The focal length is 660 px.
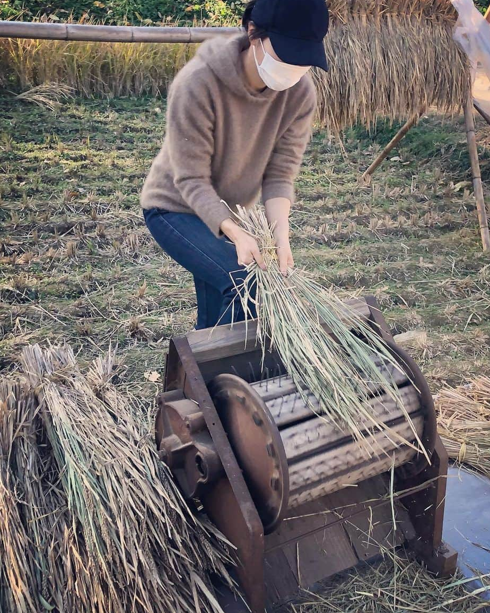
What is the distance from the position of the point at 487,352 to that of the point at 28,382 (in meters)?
2.89

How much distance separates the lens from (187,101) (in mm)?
2368

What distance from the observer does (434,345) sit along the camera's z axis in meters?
4.17

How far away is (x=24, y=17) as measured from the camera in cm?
794

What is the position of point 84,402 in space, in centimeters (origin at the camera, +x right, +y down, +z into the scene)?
(-58, 35, 238)

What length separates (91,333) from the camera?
3955 millimetres

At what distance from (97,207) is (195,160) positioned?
125 inches

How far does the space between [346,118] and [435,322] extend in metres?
1.88

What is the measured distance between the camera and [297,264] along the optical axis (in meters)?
5.03

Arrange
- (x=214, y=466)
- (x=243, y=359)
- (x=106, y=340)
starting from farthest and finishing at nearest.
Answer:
(x=106, y=340) > (x=243, y=359) > (x=214, y=466)

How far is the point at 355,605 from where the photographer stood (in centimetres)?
219

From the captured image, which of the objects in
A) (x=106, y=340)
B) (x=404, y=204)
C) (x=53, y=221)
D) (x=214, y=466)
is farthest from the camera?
(x=404, y=204)

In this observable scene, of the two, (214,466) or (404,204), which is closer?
(214,466)

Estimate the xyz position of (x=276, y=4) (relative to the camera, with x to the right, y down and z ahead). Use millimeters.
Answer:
(101, -980, 2161)

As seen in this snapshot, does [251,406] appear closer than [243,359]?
Yes

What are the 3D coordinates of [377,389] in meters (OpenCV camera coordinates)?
(0.43, 0.27, 2.14)

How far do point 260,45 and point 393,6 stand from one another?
3.44 meters

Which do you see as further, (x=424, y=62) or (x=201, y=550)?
(x=424, y=62)

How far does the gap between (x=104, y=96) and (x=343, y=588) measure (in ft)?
20.5

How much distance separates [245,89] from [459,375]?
225cm

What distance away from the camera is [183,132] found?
7.88 feet

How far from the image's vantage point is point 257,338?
90.5 inches

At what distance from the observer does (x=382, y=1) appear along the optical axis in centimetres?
516
